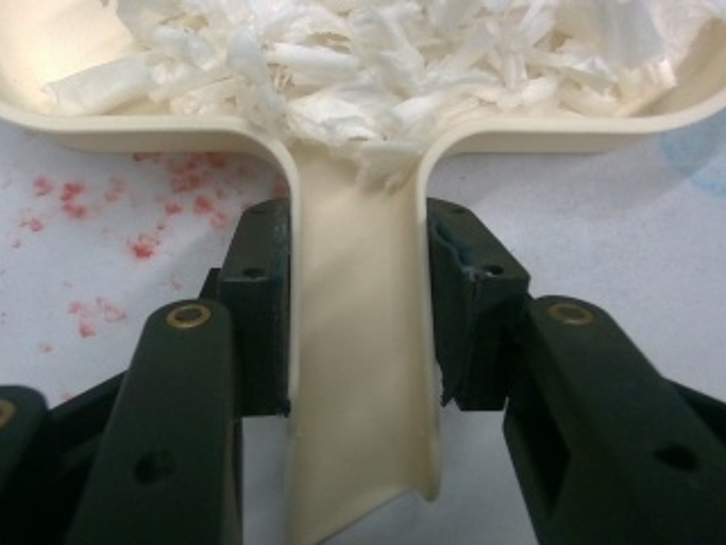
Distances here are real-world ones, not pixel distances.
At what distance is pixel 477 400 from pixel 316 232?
4.5 centimetres

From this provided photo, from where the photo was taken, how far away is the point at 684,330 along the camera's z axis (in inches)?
4.55

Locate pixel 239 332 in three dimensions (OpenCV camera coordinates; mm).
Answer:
(-18, 9, 72)

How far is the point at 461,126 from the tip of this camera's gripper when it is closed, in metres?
0.034

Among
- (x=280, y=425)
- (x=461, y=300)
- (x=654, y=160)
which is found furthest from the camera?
(x=654, y=160)

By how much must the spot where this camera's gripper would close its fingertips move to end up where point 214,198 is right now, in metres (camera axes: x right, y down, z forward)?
(-0.031, -0.012, 0.002)

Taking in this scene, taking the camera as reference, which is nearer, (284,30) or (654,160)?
(284,30)

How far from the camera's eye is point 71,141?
0.091 metres

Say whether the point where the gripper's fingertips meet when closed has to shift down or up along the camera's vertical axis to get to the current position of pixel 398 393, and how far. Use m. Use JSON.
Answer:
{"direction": "down", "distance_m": 0.029}

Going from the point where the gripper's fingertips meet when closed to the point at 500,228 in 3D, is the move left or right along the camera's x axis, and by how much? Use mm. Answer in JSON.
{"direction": "right", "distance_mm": 34}

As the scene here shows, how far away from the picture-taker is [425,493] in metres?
0.096

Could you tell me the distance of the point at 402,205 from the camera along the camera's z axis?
0.101m

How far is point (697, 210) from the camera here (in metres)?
0.119

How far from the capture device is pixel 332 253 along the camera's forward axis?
0.329 ft

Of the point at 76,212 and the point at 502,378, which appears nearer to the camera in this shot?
the point at 502,378

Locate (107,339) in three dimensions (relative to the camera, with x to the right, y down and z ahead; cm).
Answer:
(-5.6, 1.5, 10.5)

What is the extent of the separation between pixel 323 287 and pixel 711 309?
8.9 centimetres

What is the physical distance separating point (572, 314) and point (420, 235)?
31 mm

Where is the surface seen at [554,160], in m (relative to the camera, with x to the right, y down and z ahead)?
(0.044, -0.026, 0.118)

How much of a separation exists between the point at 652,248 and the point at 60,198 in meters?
0.136

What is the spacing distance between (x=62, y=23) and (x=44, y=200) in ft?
0.132

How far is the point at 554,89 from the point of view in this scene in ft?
0.347

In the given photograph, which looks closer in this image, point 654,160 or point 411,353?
point 411,353

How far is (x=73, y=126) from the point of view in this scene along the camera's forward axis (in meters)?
0.084

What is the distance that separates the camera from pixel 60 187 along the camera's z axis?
108 mm

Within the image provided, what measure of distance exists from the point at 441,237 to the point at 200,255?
0.054 meters

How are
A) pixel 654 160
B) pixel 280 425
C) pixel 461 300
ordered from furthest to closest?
1. pixel 654 160
2. pixel 280 425
3. pixel 461 300
